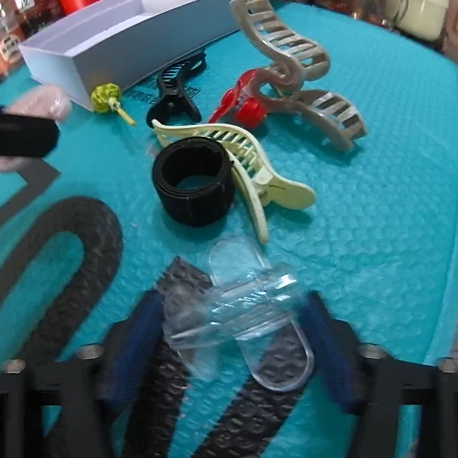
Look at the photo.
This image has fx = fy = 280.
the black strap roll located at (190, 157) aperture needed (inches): 1.5
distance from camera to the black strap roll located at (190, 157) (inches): 5.8
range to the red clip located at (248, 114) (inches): 6.6
